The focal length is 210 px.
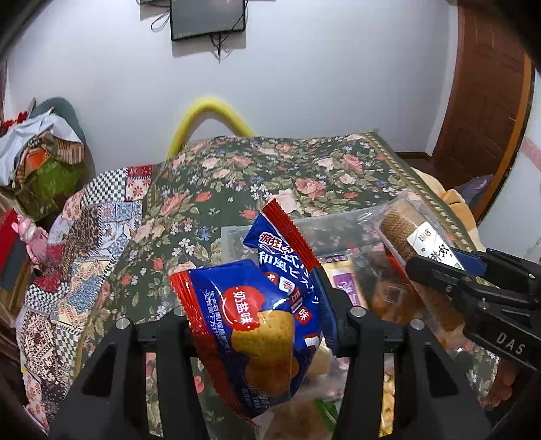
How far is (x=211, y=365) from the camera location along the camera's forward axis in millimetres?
66

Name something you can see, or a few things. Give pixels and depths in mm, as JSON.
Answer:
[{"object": "blue biscuit packets", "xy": [264, 314], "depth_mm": 71}, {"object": "floral bed cover", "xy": [270, 169], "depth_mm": 422}]

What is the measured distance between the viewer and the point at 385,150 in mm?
478

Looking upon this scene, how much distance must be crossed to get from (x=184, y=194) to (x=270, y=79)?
41.16 inches

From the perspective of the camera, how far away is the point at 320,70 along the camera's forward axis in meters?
1.036

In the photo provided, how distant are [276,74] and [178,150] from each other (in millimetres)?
771

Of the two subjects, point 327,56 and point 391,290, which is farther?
point 327,56

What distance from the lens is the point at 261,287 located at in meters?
0.080

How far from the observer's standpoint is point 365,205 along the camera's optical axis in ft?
1.055

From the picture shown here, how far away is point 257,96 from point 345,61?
64.7 cm

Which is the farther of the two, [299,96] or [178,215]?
[299,96]

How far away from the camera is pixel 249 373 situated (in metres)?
0.066

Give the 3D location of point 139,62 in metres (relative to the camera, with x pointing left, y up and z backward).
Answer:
(0.741, 0.875, -0.735)

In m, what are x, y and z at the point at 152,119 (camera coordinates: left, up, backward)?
(0.722, 0.600, -1.009)

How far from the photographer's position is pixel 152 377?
0.149 meters

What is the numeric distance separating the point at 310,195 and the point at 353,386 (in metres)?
0.317

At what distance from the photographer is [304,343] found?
0.081m

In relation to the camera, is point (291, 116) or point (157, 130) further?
point (291, 116)
